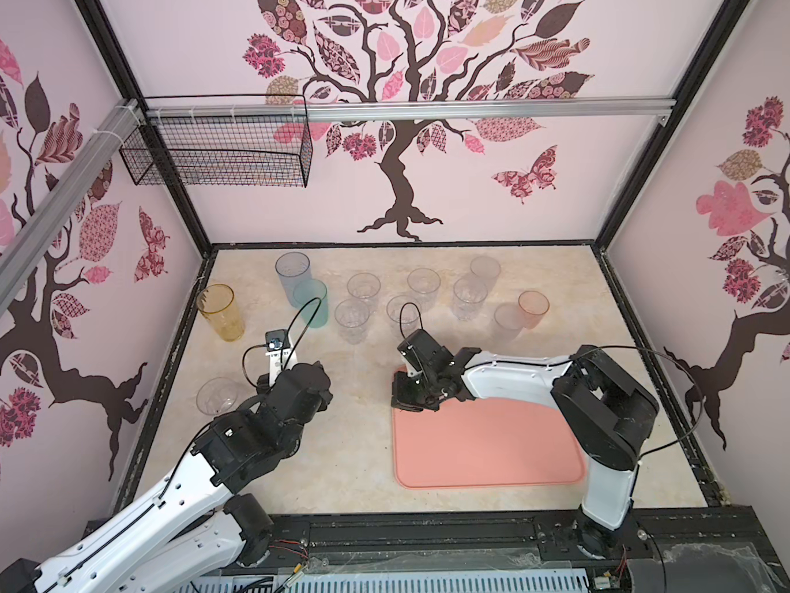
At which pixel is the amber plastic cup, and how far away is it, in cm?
(221, 308), 92.1 cm
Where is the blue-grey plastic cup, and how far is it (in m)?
(293, 269), 1.043 m
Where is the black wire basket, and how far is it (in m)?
(275, 151), 0.816 m
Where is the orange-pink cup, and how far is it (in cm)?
(534, 305), 100.6 cm
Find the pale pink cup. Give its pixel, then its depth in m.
(508, 317), 0.988 m
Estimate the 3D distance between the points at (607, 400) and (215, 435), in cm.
49.1
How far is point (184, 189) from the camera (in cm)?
109.0
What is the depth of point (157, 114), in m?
0.91
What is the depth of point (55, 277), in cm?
70.9
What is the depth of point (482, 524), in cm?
78.7
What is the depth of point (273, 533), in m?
0.76
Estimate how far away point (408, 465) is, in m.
0.84
